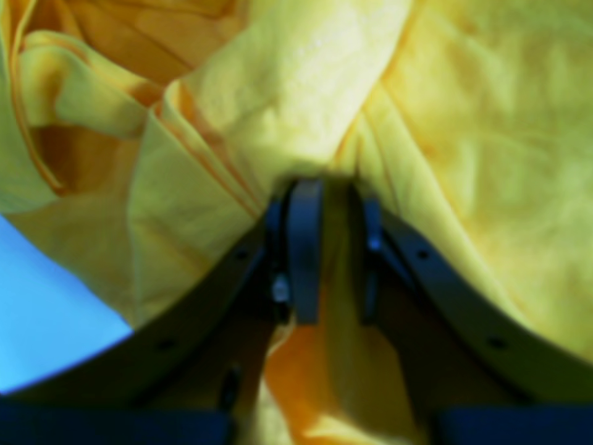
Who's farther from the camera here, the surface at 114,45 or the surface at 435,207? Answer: The surface at 114,45.
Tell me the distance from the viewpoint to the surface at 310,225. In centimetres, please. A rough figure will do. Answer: 9 cm.
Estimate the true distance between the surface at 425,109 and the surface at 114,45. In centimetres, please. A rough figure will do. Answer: 12 cm.
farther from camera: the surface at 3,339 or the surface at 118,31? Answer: The surface at 3,339.
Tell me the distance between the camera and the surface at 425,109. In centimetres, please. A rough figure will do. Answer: 11 cm.
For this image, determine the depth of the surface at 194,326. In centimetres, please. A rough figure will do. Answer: 6 cm.
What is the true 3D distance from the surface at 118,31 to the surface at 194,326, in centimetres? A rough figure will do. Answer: 13 cm.
